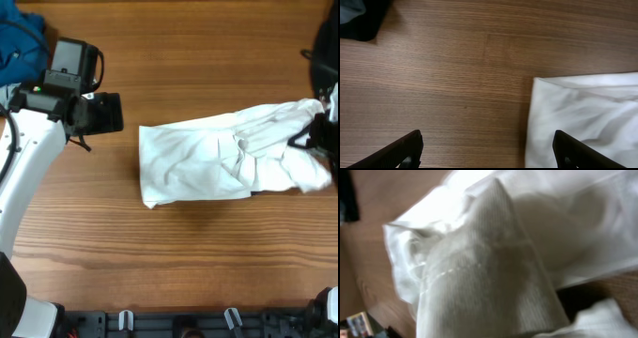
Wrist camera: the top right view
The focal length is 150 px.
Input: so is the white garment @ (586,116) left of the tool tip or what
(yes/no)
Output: no
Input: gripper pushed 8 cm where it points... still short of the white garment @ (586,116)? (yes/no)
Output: yes
